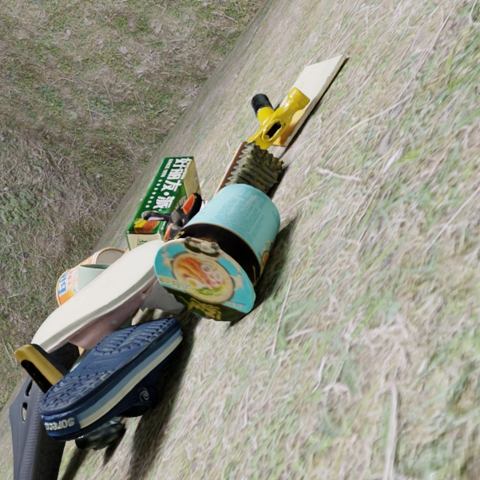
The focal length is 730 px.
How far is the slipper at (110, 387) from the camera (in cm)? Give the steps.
Edge pixels: (42, 397), (180, 343)
Physical size across the line of sight ≈ 17.0 cm
Apparent size = sqrt((180 - 42)^2 + (397 - 343)^2) = 148 px
Depth = focal length * physical size / apparent size = 730 * 17.0 / 148 = 83.9 cm
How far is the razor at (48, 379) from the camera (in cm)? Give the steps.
Edge pixels: (14, 352), (115, 442)
Physical size across the line of sight ≈ 17.0 cm
Apparent size = sqrt((115 - 14)^2 + (442 - 352)^2) = 135 px
Depth = focal length * physical size / apparent size = 730 * 17.0 / 135 = 91.9 cm
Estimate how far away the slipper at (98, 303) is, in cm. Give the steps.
Edge pixels: (37, 345), (164, 243)
Physical size across the line of sight ≈ 21.5 cm
Apparent size = sqrt((164 - 37)^2 + (345 - 243)^2) = 163 px
Depth = focal length * physical size / apparent size = 730 * 21.5 / 163 = 96.3 cm
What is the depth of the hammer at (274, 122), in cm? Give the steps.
Edge pixels: (251, 102), (309, 101)
Physical size across the line of sight ≈ 9.0 cm
Apparent size = sqrt((309 - 251)^2 + (102 - 101)^2) = 58 px
Depth = focal length * physical size / apparent size = 730 * 9.0 / 58 = 113.3 cm
